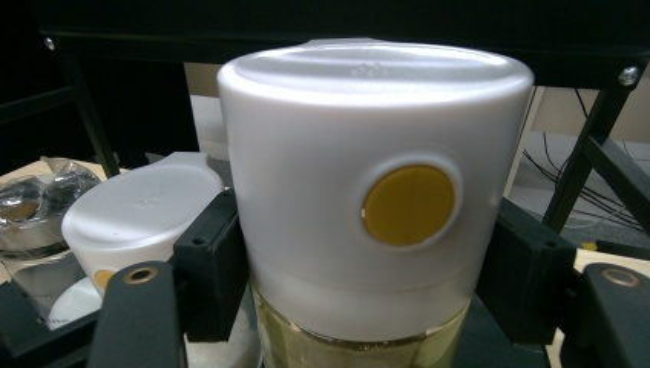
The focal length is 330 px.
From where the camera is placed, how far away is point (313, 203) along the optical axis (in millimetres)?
47

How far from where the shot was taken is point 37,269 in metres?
0.168

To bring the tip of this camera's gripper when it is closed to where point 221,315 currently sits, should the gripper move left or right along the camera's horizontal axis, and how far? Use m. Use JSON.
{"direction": "left", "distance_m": 0.029}

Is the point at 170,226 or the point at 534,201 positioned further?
the point at 534,201

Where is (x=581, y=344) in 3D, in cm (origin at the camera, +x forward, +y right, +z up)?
(5.9, 4.6, -2.9)

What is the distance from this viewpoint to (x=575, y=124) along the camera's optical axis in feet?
4.126

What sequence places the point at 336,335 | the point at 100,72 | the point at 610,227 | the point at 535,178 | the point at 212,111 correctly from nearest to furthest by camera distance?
the point at 336,335, the point at 100,72, the point at 610,227, the point at 535,178, the point at 212,111

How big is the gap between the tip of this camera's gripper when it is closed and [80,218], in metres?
0.100

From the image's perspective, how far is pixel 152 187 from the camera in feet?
0.458

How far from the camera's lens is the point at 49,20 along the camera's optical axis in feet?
0.820

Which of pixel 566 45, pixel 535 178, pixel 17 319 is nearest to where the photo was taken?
pixel 566 45

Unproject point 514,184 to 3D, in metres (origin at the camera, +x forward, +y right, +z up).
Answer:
(1.568, 0.898, -0.003)

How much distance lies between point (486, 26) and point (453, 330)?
0.536ft

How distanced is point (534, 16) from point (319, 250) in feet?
0.593

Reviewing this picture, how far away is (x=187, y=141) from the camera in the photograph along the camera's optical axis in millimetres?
1261

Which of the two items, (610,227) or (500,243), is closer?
(500,243)

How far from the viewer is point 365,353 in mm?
63

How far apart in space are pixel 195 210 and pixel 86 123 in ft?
0.827

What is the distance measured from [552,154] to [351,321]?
7.017 ft

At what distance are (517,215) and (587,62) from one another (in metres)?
0.147

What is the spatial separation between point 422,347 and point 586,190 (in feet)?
6.128

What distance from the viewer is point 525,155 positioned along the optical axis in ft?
5.906

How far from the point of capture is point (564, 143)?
1876 mm

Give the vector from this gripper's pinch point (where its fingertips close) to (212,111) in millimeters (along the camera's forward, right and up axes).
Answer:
(1720, -626, 408)

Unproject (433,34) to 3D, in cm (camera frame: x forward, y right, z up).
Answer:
(18.2, 6.0, 8.2)

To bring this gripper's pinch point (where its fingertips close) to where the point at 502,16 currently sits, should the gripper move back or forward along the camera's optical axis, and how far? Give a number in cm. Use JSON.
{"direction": "forward", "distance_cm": 5.6}
